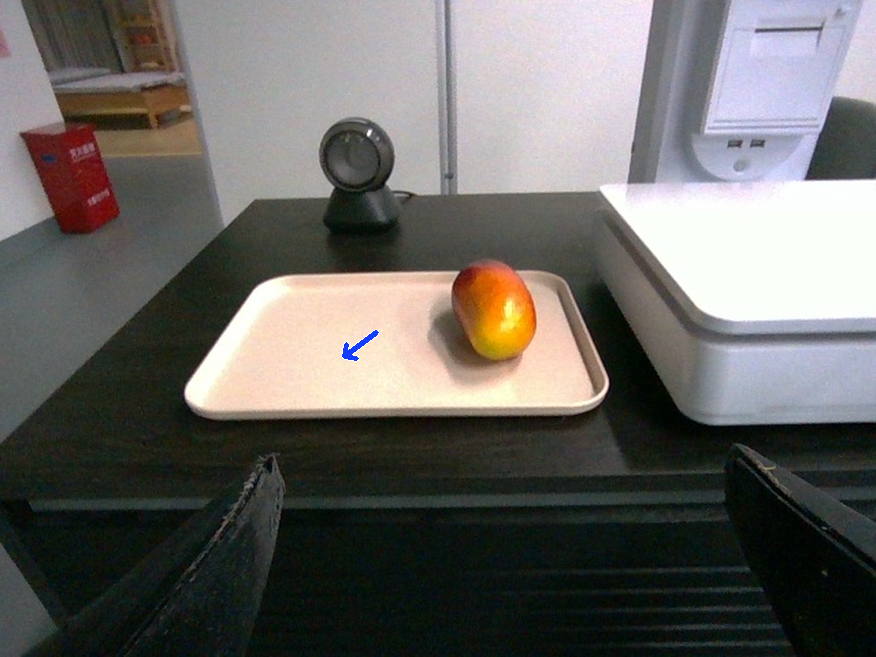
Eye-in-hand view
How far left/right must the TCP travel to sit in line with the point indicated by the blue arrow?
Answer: 0.094 m to the left
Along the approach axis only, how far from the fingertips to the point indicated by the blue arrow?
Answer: roughly 0.305 m
